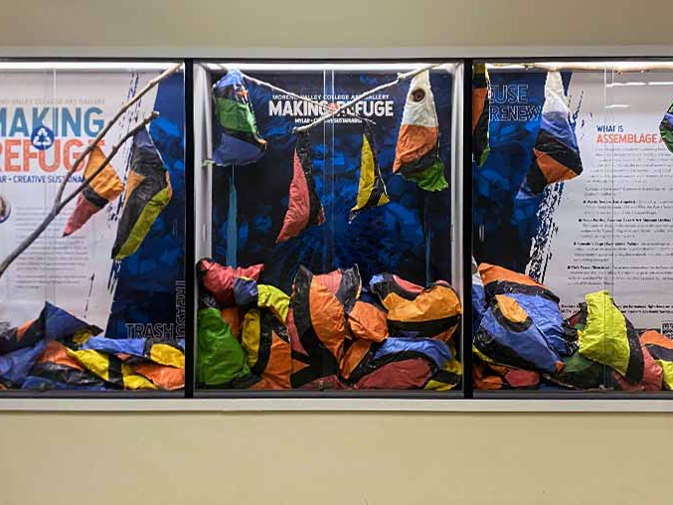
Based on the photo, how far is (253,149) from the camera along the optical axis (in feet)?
10.1

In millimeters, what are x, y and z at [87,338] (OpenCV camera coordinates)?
(-1143, 395, 3042)

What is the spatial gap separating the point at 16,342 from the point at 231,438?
3.54ft

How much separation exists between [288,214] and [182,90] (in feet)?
2.40

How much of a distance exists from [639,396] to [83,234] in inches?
101

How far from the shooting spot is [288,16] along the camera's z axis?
9.40ft

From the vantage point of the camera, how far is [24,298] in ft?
9.84

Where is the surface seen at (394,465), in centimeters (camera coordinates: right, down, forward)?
(25, 92, 286)

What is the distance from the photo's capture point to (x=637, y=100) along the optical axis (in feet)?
9.99

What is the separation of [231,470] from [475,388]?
112 centimetres

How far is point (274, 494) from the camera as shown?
2.86 m

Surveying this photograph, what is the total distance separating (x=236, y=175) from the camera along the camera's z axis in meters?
3.10

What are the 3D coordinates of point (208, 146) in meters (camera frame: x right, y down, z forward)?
(-0.59, -0.49, 3.04)

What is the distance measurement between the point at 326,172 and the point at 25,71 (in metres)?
1.42

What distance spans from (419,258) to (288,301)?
65 cm

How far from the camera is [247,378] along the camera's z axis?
2.96 m

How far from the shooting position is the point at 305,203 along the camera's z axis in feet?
10.1

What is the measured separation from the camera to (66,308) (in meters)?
3.03
